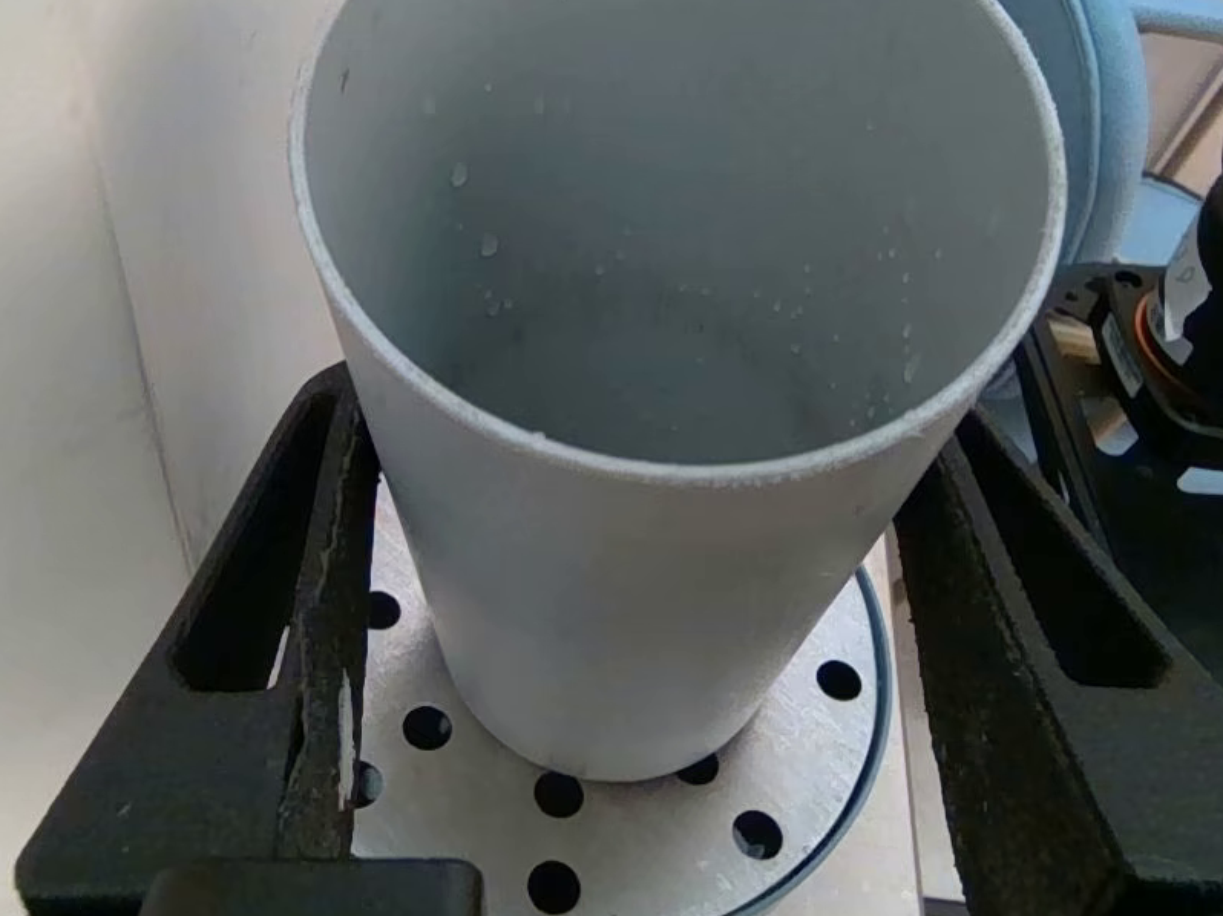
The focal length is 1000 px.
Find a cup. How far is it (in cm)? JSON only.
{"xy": [679, 157], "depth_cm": 14.8}
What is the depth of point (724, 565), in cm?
9.5
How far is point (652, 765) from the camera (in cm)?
15.6
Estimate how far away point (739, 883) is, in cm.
15.6
